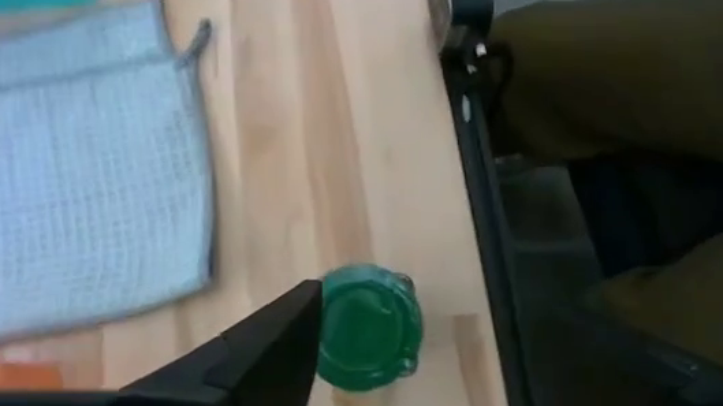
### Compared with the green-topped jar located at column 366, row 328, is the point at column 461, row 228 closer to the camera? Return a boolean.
false

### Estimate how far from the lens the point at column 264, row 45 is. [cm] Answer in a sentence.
The range from the camera to the point at column 264, row 45 is 31.4 cm.

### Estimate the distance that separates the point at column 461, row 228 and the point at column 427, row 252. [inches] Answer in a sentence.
A string stretched from the point at column 461, row 228 to the point at column 427, row 252 would measure 1.0 in.

